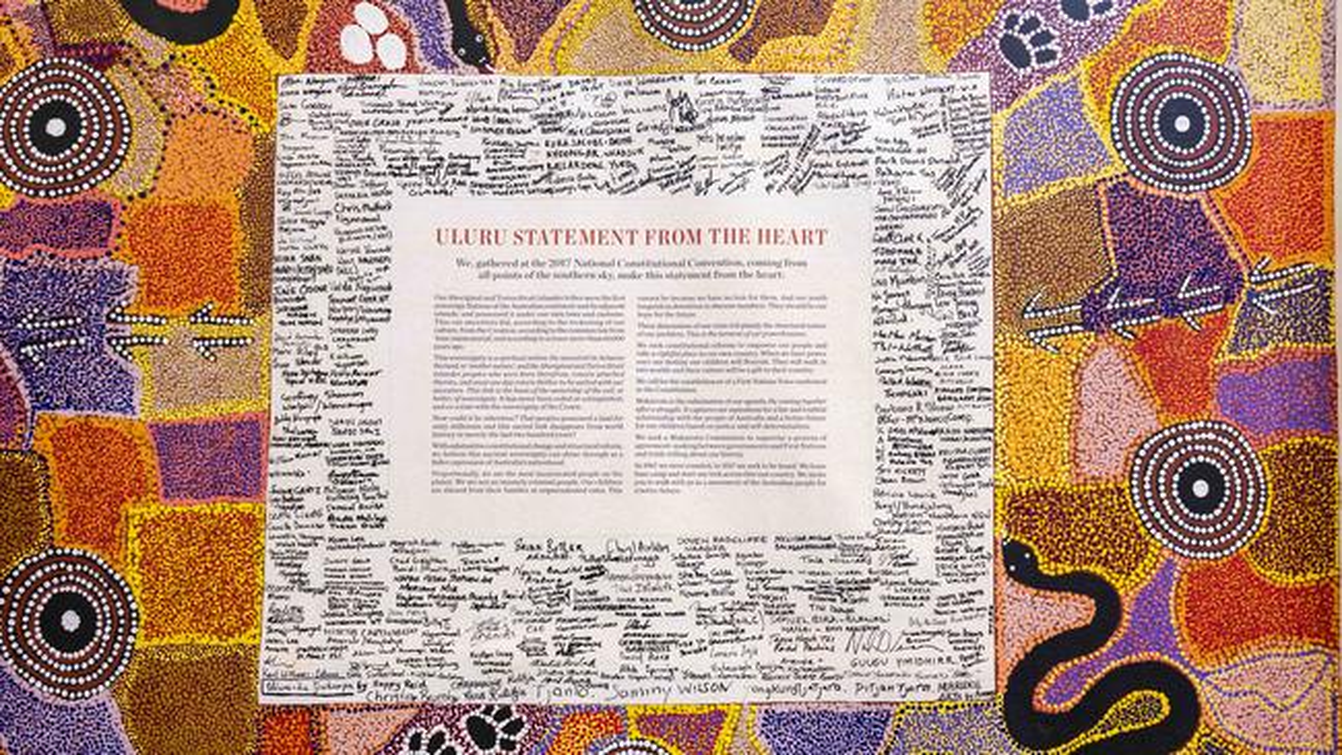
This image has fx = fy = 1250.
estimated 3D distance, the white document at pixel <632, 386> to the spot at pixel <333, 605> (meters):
0.44
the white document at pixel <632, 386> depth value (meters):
1.47
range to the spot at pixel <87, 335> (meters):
1.48
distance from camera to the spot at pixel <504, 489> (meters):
1.47
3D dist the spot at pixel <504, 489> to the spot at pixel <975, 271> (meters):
0.61
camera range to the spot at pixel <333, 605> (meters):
1.47
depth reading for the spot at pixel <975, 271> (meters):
1.48
